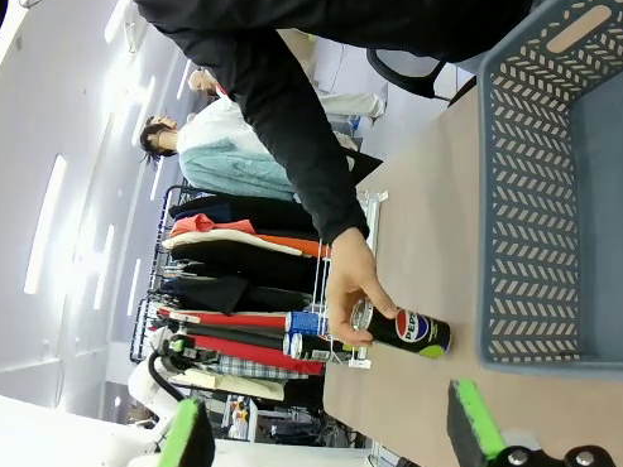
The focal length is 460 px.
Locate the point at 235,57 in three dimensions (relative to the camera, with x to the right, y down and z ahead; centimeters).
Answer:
(-11.2, -25.8, 63.8)

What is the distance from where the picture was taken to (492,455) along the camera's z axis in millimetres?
103

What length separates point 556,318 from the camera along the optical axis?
0.407 metres

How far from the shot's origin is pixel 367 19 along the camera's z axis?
59.8 centimetres

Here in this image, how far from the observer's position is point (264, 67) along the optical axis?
0.644m

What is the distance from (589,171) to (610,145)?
0.126ft

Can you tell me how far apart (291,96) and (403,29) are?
0.193 metres

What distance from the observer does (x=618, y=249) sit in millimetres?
400

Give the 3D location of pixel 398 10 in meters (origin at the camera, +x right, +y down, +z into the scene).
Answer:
(0.119, -0.314, 0.588)

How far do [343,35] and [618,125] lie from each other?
0.408 metres

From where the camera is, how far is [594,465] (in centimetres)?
8.8

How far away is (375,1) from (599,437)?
1.988 ft

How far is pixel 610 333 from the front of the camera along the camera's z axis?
39.0 cm

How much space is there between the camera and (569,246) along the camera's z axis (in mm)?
426

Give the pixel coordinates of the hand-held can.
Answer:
(413, 331)
